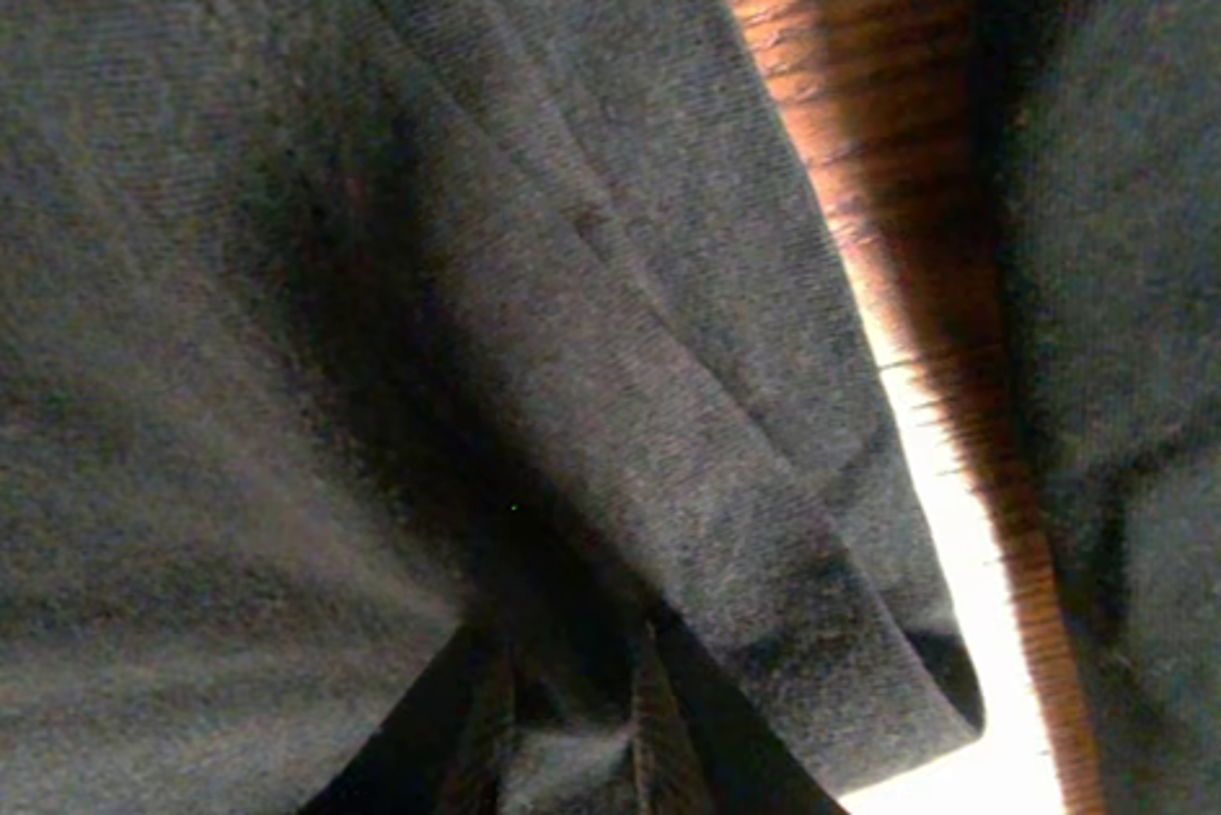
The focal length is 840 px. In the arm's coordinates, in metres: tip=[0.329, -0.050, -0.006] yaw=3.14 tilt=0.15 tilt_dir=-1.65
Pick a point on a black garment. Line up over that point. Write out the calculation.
Black garment: at (1191, 73)
Going straight down, the gripper lands at: (570, 659)
Error right in the picture ≈ 0.043 m
Error up in the picture ≈ 0.062 m
Picture right, in the arm's axes = (cos(yaw), sin(yaw)) = (cos(3.14), sin(3.14)) = (-1.000, 0.002)
Picture up, in the arm's axes = (-sin(yaw), cos(yaw)) = (-0.002, -1.000)
Move = error right × picture right + error up × picture up = 0.043 × (-1.000, 0.002) + 0.062 × (-0.002, -1.000) = (-0.043, -0.062) m
Target = tip + move = (0.329, -0.050) + (-0.043, -0.062) = (0.286, -0.112) m
Distance to move = √((-0.043)² + (-0.062)²) = 0.075 m
Lined up to begin with (within 0.02 m)? 0.075 ≥ 0.02, so no
